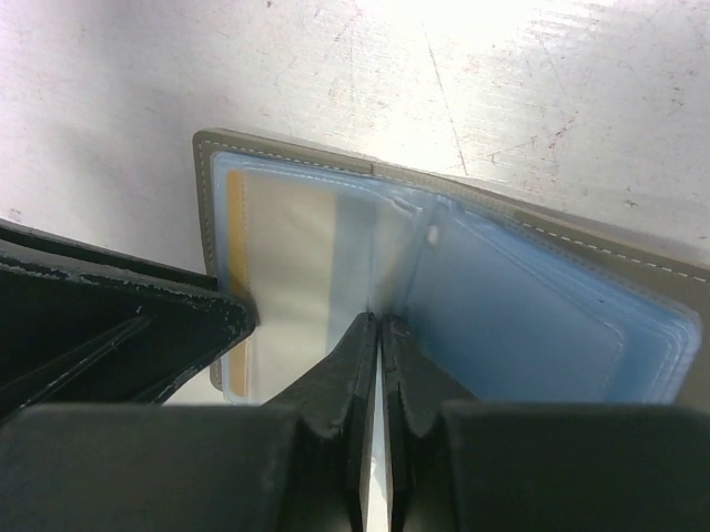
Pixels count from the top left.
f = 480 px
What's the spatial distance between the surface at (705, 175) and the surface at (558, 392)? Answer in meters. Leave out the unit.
0.06
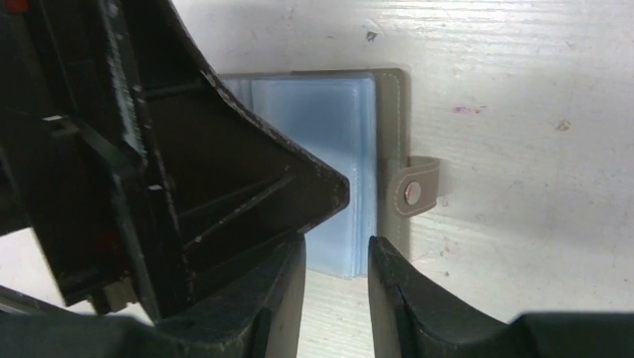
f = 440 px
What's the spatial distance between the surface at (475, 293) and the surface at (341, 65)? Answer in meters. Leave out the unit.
0.13
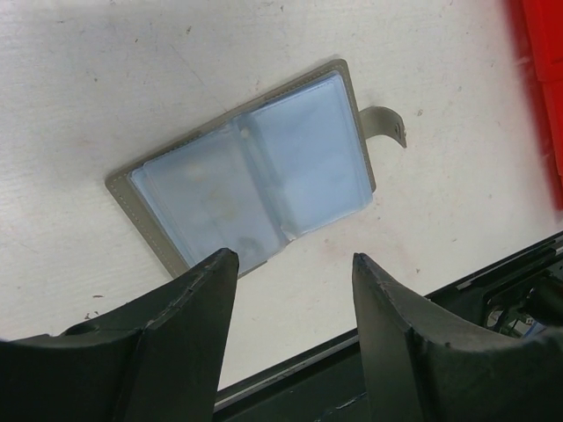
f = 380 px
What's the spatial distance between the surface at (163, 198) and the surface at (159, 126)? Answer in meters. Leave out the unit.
0.04
